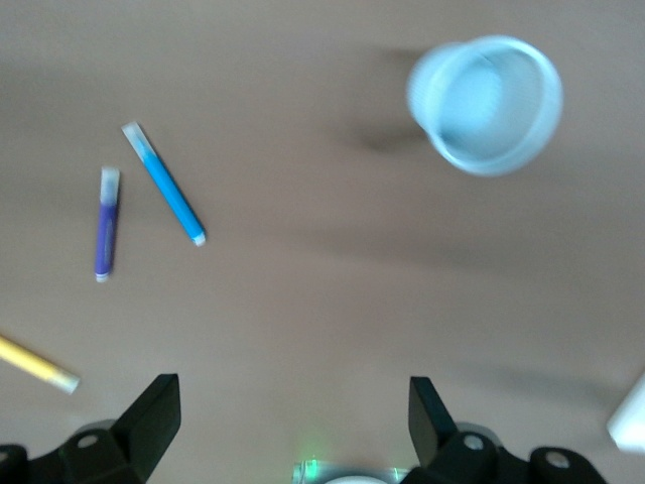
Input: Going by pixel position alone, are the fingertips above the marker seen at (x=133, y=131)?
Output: no
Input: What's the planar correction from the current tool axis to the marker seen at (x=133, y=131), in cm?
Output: left 17 cm; up 14 cm
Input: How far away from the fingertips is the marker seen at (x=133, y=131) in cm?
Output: roughly 32 cm
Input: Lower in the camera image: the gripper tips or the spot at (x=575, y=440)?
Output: the spot at (x=575, y=440)
